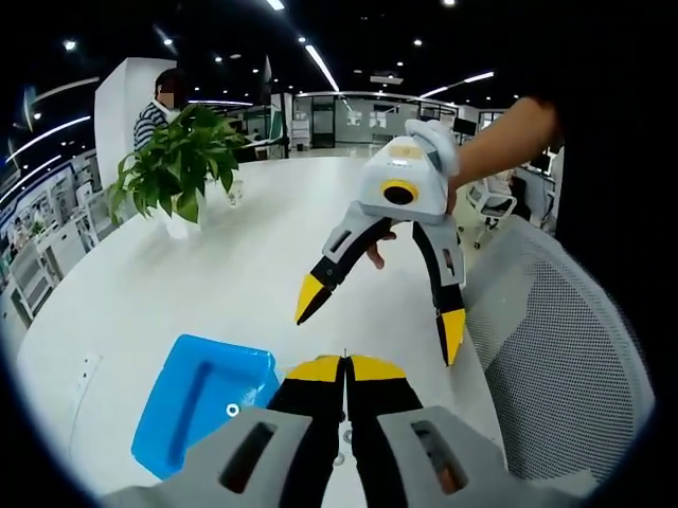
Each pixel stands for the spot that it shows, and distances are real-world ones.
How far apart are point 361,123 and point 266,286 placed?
6245 millimetres

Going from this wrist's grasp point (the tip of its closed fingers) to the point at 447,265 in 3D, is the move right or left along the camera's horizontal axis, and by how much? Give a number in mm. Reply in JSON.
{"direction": "right", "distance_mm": 87}

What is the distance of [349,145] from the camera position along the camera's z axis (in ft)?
18.59

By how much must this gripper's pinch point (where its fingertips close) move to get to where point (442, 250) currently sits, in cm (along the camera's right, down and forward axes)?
(8.3, -6.2, 6.8)

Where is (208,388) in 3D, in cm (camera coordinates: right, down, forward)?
(-15.5, 15.4, 18.7)

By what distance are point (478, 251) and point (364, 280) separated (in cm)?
194.2

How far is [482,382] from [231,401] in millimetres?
287

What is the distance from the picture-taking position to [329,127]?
546.0 cm

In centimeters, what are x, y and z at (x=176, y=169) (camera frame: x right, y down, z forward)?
(-31.7, -16.1, 31.4)

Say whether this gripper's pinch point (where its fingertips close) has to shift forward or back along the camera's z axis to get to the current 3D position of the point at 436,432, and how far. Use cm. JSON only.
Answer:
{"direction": "back", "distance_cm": 7.3}

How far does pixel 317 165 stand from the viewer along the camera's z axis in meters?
1.22

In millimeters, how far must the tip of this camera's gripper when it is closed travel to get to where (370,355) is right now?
147

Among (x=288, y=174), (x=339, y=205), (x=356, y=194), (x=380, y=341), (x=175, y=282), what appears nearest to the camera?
(x=380, y=341)

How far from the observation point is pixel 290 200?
2.293 feet

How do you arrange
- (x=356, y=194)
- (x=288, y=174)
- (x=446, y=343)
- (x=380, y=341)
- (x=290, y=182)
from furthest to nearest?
(x=288, y=174) > (x=290, y=182) > (x=356, y=194) > (x=380, y=341) > (x=446, y=343)

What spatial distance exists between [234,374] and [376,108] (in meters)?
6.49

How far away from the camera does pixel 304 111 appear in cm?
518.4

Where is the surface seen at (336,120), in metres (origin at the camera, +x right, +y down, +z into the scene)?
(-0.197, -3.695, 5.340)

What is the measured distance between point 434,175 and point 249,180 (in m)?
1.02

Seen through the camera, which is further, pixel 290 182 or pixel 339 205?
pixel 290 182

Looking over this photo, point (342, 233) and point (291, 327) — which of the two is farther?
point (291, 327)

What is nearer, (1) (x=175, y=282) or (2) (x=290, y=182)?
(1) (x=175, y=282)

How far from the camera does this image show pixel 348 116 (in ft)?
17.31

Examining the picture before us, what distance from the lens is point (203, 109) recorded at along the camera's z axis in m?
0.37

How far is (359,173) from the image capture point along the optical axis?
1056 mm

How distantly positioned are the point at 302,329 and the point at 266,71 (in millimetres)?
1819

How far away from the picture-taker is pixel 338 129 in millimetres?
5495
